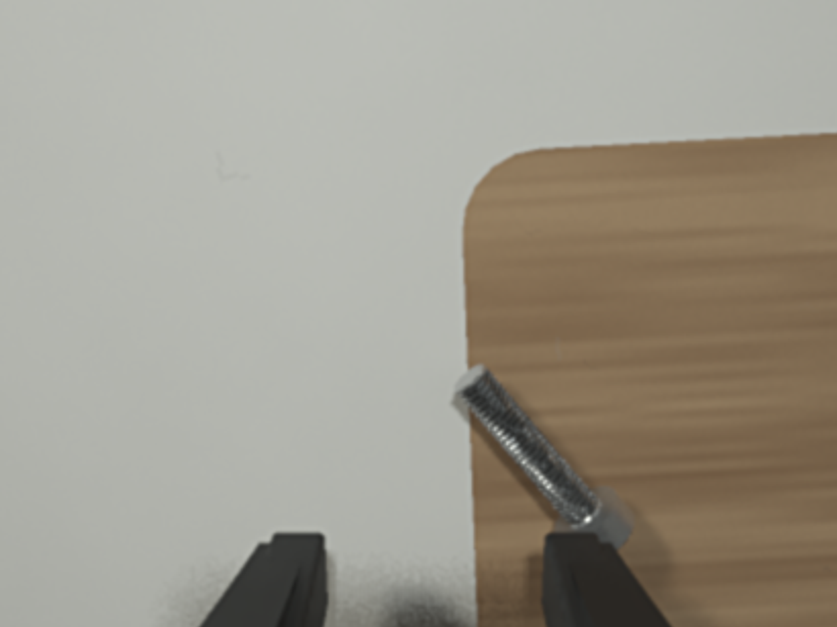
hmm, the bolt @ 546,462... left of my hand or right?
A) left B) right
B
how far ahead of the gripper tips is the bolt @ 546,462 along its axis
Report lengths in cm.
0.9cm
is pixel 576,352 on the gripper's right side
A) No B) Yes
B
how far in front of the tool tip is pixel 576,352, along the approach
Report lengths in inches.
0.7in
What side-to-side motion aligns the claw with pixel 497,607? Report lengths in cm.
right: 1.0cm
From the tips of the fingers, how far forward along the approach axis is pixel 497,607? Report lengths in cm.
1.7cm
